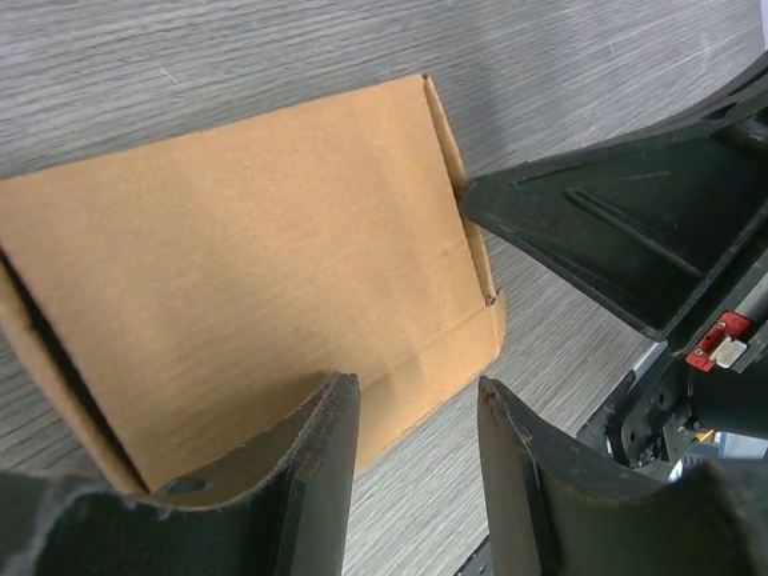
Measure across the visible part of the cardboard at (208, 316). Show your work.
Real size ≈ 13.5 cm
Edge pixels: (25, 364), (483, 246)
Size in pixels = √((483 − 25)² + (364 − 246)²) = 473 px
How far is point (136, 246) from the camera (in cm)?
11.5
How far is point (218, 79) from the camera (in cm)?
15.2
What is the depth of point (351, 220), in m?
0.150
